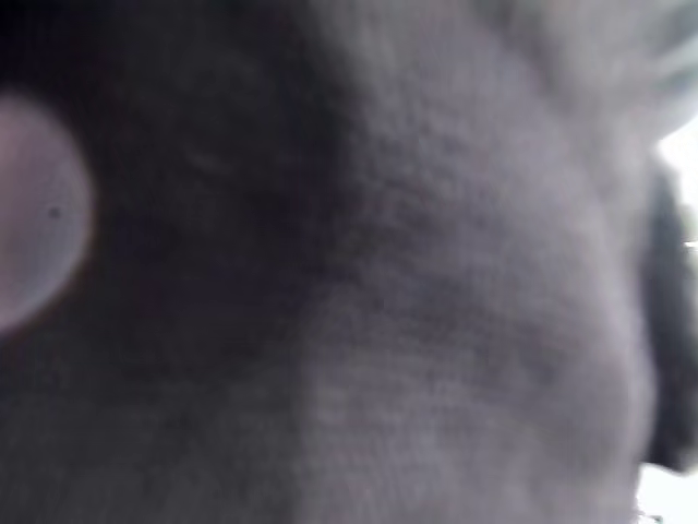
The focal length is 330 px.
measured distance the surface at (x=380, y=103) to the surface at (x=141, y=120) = 2 inches.
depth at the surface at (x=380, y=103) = 3 inches.
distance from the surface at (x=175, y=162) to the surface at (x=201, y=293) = 1 inch.
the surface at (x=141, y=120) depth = 2 inches.
